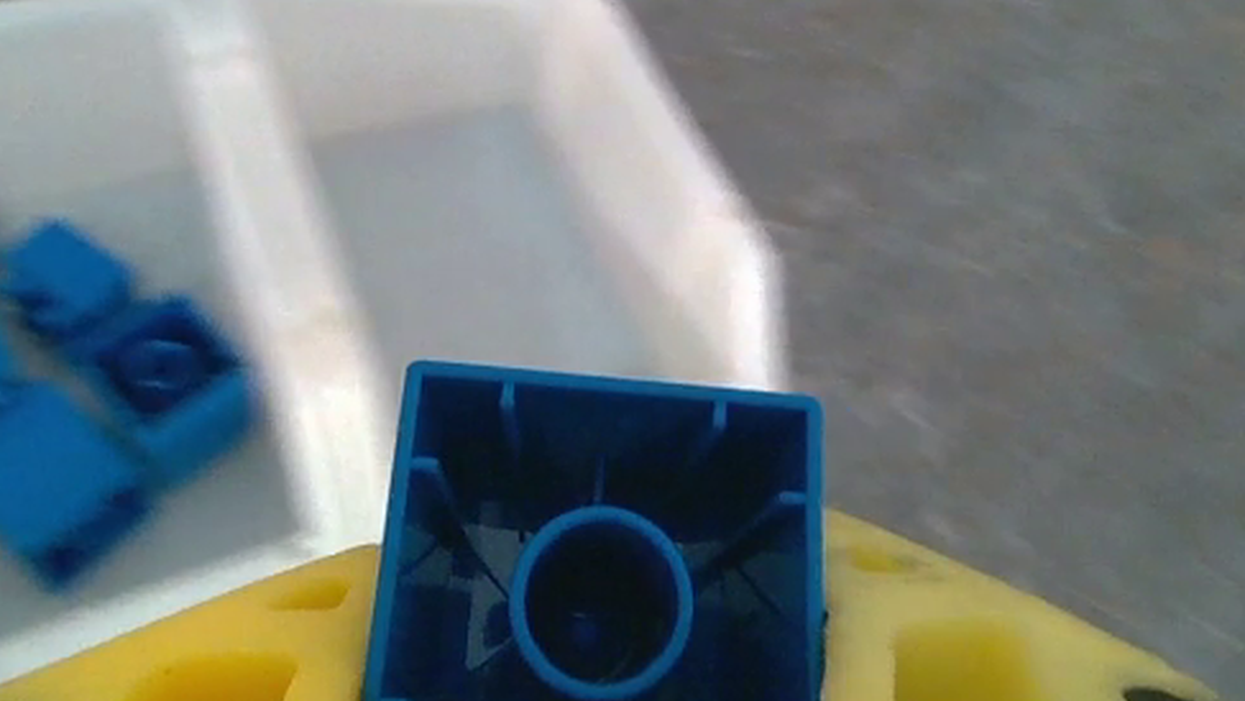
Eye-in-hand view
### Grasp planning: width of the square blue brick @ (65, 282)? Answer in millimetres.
~27 mm.

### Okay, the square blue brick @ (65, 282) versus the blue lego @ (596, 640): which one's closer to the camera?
The blue lego.

